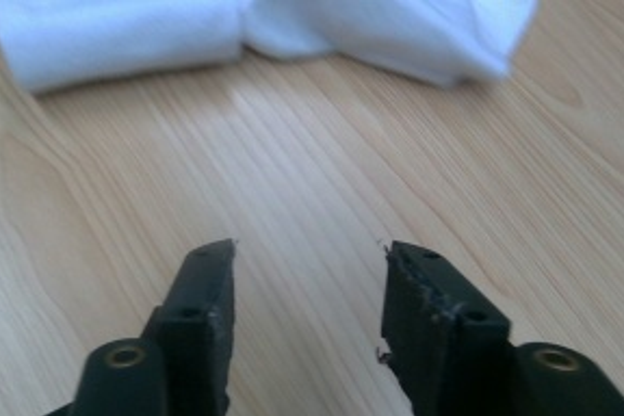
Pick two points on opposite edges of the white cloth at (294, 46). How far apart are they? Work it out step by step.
True size ~ 21.4 cm
Endpoints: (1, 46), (514, 46)
Apparent size = 514 - 1 = 513 px
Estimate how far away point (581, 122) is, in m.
0.211
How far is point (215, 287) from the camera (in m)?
0.084
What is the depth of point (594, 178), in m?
0.202
